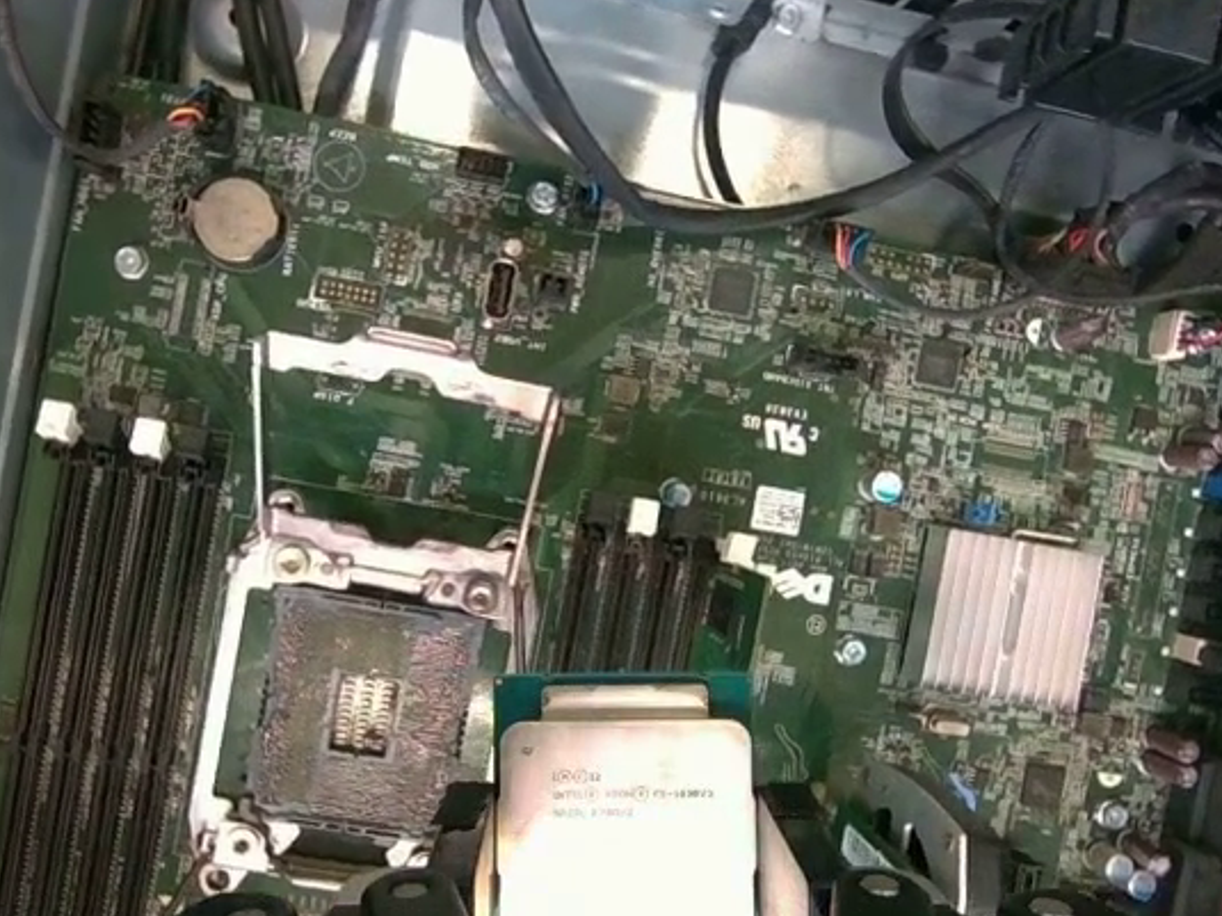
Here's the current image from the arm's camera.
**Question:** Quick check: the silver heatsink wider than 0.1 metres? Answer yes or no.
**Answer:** No

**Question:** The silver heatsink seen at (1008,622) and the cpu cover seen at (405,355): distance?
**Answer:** About 0.167 metres

